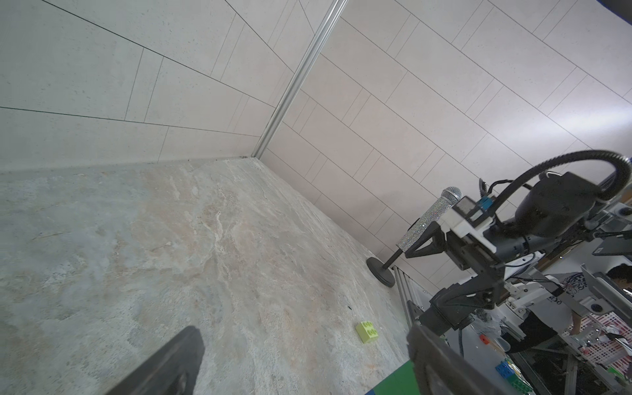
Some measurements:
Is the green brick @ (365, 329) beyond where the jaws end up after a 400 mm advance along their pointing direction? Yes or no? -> no
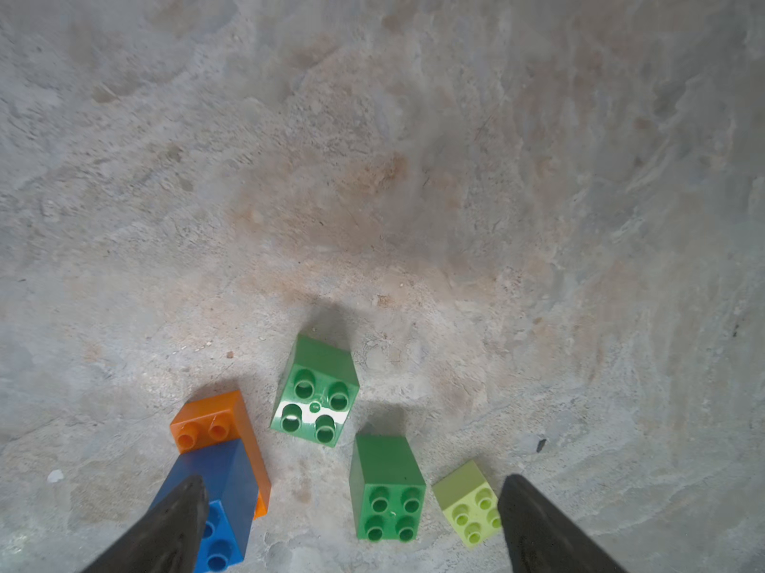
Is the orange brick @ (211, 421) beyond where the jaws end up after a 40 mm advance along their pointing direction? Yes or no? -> yes
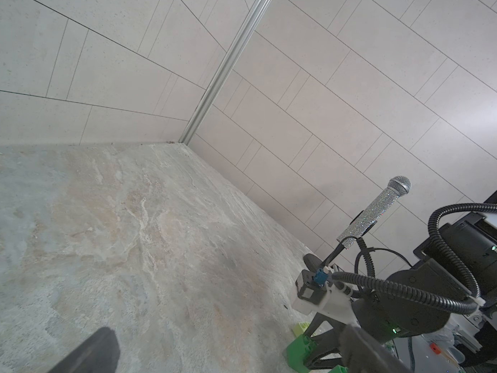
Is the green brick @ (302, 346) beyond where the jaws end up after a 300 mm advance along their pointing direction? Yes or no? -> no
